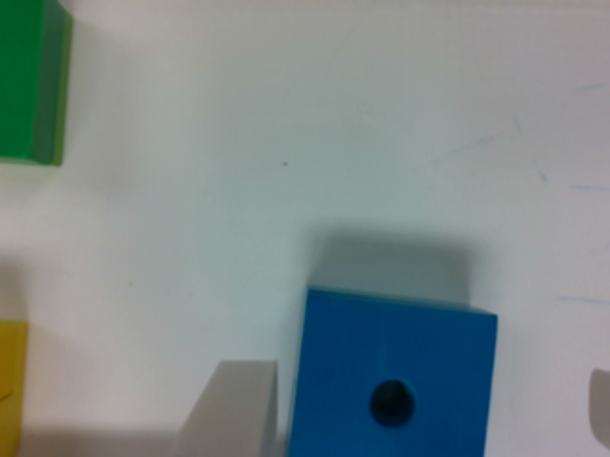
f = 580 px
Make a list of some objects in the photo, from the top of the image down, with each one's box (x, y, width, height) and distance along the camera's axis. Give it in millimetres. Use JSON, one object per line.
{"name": "green block", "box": [0, 0, 72, 166], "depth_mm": 201}
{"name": "blue cube block", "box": [290, 289, 208, 168], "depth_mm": 204}
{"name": "yellow block", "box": [0, 320, 27, 137], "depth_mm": 216}

